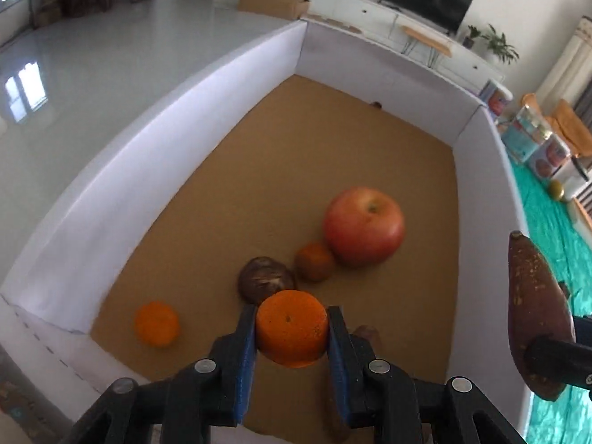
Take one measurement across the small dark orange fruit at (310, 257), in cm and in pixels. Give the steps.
Actual span ≈ 3.1 cm
Edge pixels: (303, 246), (325, 279)
Span in pixels = √((325 - 303)² + (279 - 246)²) = 40 px
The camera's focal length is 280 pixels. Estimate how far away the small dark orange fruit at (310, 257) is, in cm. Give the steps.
Depth = focal length · actual span / span in pixels = 280 · 3.1 / 40 = 21.7 cm
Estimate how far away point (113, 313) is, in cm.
17.2
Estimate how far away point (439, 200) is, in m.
0.30
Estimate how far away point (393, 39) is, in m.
1.96
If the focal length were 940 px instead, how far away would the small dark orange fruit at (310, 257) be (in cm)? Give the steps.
Depth = focal length · actual span / span in pixels = 940 · 3.1 / 40 = 72.8 cm
